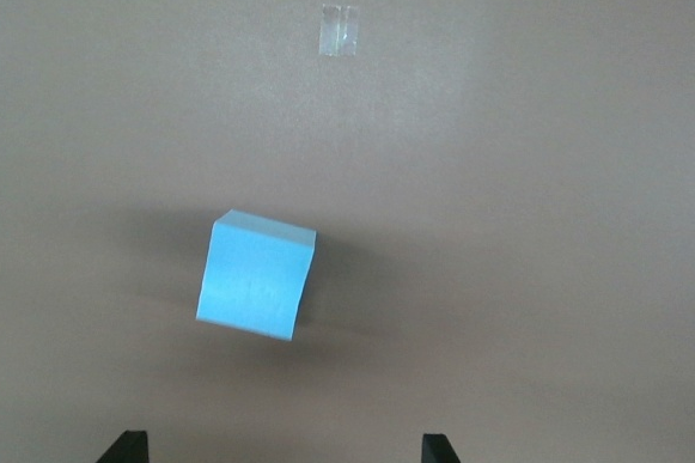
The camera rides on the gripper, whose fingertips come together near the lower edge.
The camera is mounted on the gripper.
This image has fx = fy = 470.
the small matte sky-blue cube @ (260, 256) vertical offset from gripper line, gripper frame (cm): up 5.9
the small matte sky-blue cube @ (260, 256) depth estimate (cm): 27.3
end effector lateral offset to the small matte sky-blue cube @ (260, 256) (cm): left 2.3
